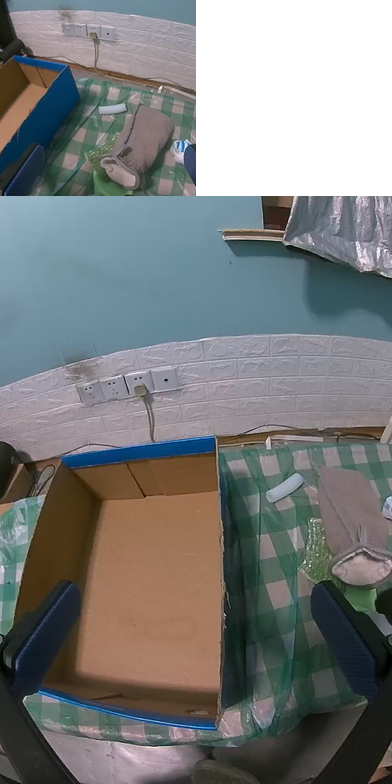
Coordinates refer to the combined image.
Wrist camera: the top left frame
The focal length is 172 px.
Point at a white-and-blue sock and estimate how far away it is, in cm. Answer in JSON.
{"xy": [180, 147], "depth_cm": 32.5}
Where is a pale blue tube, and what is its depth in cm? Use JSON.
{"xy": [112, 109], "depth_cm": 42.3}
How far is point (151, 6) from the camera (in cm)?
67.4
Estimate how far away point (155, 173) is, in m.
0.336
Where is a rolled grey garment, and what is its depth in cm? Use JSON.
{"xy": [142, 140], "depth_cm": 33.2}
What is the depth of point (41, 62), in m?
0.396
